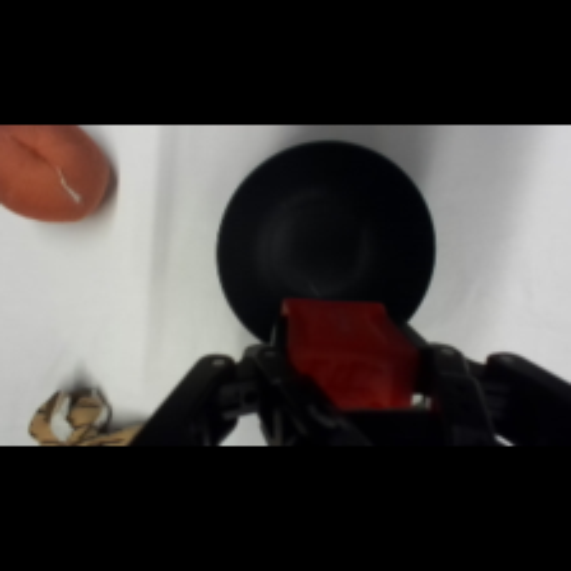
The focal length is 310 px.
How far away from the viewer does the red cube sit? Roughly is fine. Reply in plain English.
From the look of it, the red cube is 12cm from the camera.
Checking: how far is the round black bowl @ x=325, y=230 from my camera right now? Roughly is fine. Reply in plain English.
Relative to the camera, the round black bowl @ x=325, y=230 sits at a depth of 31cm.
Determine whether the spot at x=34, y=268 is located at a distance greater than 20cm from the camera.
yep
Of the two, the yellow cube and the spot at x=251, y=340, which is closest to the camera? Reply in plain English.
The camera can't see the yellow cube from here.
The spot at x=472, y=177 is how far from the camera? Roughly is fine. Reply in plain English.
In this image, the depth of the spot at x=472, y=177 is roughly 30cm.
